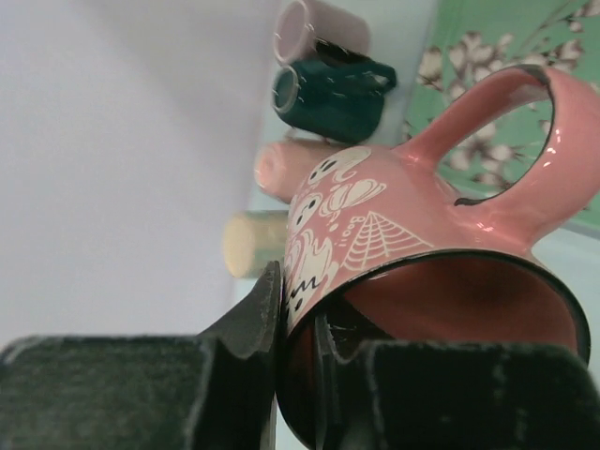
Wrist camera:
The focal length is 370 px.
Ignore everything else; how wide is the mug at (336, 103)? Give it in cm. Leave out the unit. -> 7.4
Please, the length of the mug at (336, 103)? Give it in cm. Leave out the unit. -> 12.4
The handle at (561, 182) to the green floral tray at (480, 37), how far? Give it in cm. Leave out the unit. -> 30.6
If I'm looking through this camera, how far away is the green floral tray? Give it in cm. Leave out the unit. -> 32.5
